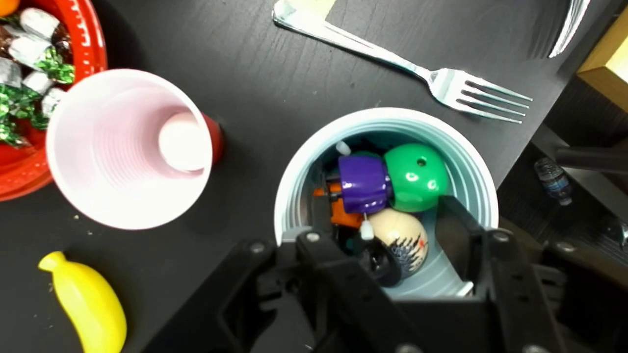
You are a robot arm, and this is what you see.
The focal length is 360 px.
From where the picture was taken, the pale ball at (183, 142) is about 25.5 centimetres away.
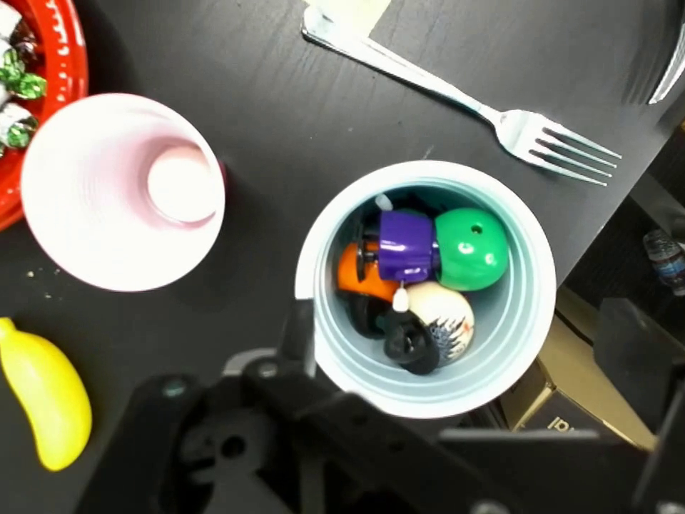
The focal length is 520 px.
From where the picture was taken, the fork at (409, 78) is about 29.7 centimetres away.
